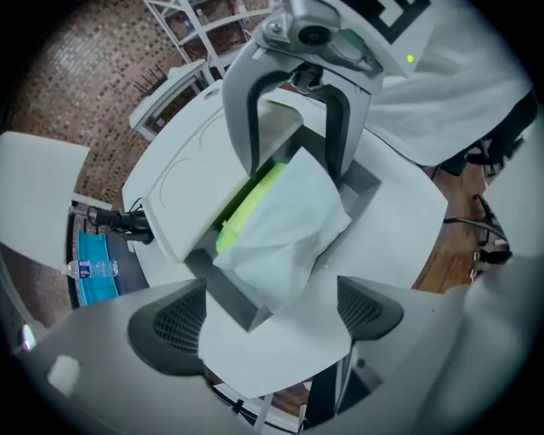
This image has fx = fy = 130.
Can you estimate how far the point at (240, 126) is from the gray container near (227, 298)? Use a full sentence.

Between the gray container near (227, 298) and the point at (240, 126), the distance is 19.1 cm.

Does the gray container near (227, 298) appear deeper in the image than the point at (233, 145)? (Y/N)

Y

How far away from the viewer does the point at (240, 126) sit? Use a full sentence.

Measured from the camera, the point at (240, 126) is 8.9 cm away.

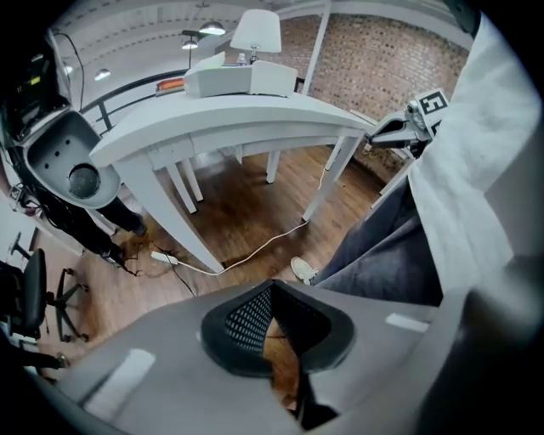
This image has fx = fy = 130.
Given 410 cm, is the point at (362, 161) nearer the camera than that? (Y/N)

Y

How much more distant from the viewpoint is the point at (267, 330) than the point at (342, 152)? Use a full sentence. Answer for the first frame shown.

The point at (267, 330) sits deeper in the scene than the point at (342, 152), by 6.0 cm.

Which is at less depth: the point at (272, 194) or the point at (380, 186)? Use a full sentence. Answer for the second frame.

Weighing the point at (272, 194) against the point at (380, 186) for camera distance, the nearer is the point at (272, 194).

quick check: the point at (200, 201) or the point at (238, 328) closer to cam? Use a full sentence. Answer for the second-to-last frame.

In the comparison between the point at (200, 201) and the point at (238, 328), the closer to the camera is the point at (200, 201).

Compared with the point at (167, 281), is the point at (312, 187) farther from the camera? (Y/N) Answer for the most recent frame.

Y

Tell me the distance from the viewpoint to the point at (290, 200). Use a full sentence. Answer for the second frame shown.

Along the camera's viewing axis, the point at (290, 200) is 110.0 cm out.

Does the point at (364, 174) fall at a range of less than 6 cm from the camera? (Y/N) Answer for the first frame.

N

